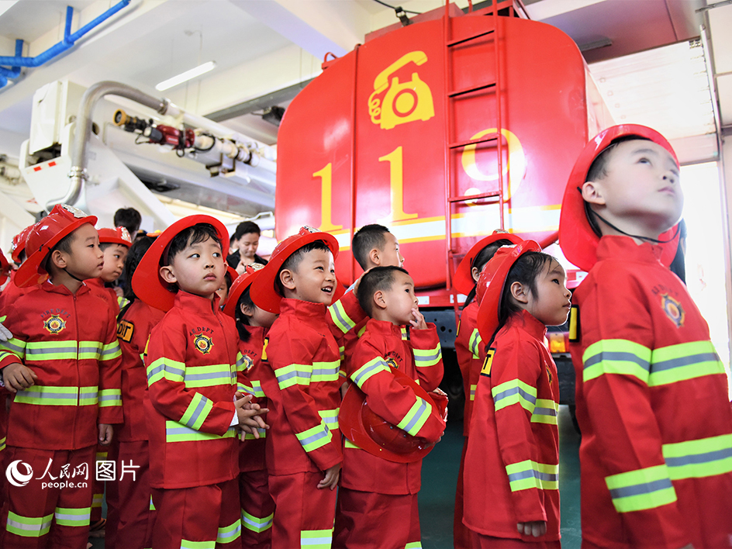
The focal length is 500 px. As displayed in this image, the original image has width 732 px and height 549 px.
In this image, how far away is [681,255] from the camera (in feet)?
6.72

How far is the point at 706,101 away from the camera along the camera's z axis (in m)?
6.68

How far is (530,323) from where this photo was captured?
5.37ft

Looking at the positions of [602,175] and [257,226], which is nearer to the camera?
[602,175]

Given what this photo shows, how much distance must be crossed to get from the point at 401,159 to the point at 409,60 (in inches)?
26.5

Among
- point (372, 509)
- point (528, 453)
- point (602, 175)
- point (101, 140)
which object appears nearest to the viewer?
point (602, 175)

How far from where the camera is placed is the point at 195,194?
8.12m

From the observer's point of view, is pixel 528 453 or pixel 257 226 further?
pixel 257 226

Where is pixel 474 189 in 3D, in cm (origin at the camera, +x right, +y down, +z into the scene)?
(66, -52, 308)

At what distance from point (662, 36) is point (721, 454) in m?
5.49

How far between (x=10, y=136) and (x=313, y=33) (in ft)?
24.5

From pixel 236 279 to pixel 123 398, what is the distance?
80 centimetres

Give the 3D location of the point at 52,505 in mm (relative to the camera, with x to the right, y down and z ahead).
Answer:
(-1270, 934, 2041)

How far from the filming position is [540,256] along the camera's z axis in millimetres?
1706

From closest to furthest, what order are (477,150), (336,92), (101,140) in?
(477,150)
(336,92)
(101,140)

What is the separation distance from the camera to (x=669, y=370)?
101 centimetres

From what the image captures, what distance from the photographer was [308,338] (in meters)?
1.98

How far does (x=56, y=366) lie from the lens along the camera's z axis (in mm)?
2142

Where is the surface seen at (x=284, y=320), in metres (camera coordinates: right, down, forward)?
(-0.33, 0.19, 2.05)

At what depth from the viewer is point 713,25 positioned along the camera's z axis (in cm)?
466

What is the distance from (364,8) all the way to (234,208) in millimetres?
4657

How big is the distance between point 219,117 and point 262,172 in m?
2.16

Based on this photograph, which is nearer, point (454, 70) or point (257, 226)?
point (454, 70)
